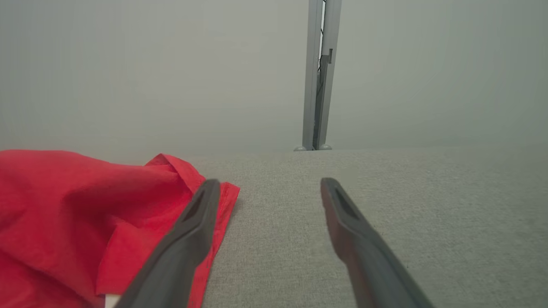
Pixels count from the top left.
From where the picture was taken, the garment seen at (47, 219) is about sixteen centimetres away.
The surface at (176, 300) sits six centimetres from the camera.
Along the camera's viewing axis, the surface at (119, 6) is fifty-seven centimetres out.
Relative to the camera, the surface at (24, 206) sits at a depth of sixteen centimetres.
